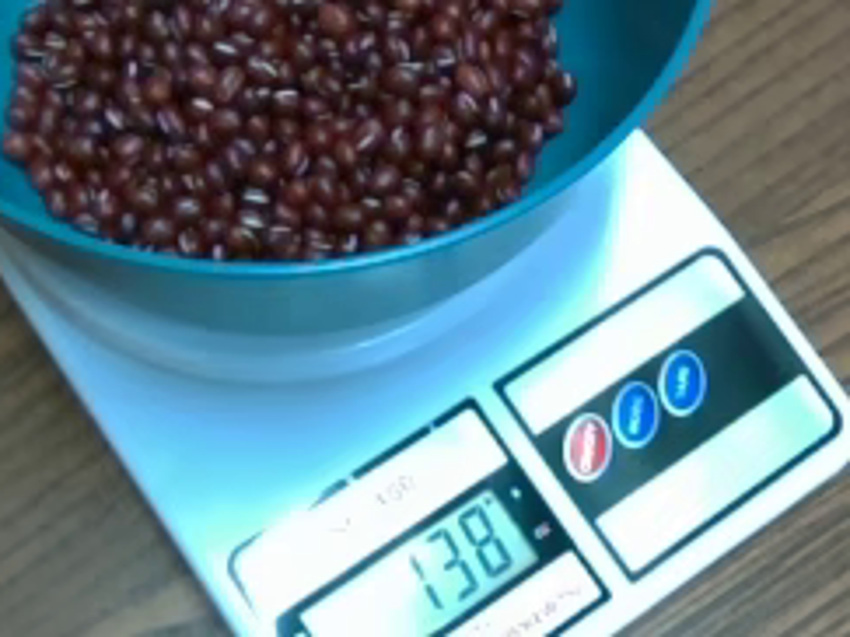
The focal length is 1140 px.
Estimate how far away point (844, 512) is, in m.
0.28
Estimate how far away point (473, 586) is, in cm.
25.3
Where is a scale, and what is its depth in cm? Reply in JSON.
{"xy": [442, 484], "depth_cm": 25.7}
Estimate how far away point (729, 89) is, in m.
0.32
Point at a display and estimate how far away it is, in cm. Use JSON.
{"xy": [449, 568], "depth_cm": 25.4}
